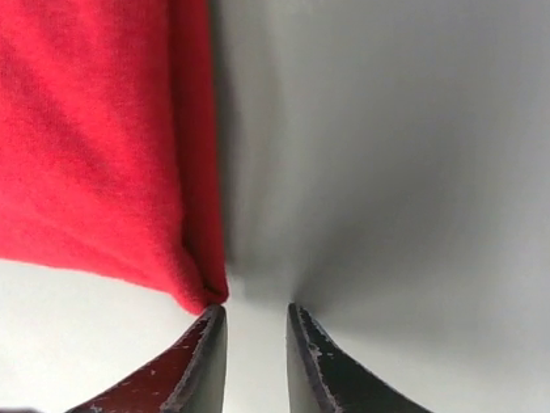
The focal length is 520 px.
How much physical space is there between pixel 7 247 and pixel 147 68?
97mm

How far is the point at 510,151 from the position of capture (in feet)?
0.335

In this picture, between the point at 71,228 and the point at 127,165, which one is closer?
the point at 127,165

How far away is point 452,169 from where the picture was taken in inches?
4.29

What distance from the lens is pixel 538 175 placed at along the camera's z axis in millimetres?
102

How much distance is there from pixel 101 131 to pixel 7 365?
0.189 meters

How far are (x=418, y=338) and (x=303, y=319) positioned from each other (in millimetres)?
35

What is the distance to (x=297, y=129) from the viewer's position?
11.8 centimetres

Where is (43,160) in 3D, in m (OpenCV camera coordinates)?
(-0.063, -0.012, 0.139)

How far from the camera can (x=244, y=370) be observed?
0.177m

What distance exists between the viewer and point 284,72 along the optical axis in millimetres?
112

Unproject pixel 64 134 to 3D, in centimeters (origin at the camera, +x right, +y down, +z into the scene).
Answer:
(-5.4, -1.8, 13.1)

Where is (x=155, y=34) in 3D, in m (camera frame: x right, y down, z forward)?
(-0.025, -0.036, 0.110)

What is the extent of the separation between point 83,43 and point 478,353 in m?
0.122

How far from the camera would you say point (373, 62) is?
103 mm

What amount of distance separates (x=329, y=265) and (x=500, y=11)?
0.072m

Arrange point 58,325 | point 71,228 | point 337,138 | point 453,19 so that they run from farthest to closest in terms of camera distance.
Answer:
1. point 58,325
2. point 71,228
3. point 337,138
4. point 453,19

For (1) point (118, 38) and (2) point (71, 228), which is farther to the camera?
(2) point (71, 228)

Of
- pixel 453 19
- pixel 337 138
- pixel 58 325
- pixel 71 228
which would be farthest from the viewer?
pixel 58 325

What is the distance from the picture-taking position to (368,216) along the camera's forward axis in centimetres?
12.3

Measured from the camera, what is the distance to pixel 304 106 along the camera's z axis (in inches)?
4.51

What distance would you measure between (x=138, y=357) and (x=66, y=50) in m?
0.127
